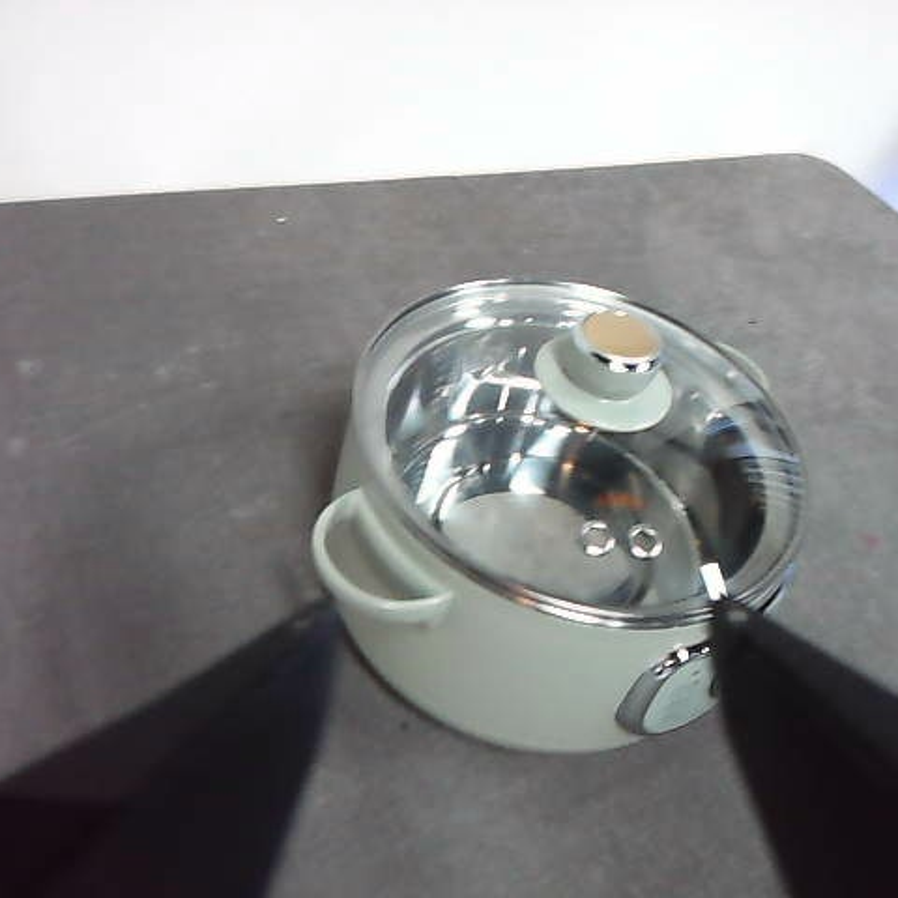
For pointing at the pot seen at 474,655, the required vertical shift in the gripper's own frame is down.
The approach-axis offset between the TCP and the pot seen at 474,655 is 8.1 inches.
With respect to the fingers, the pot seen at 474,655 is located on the left.
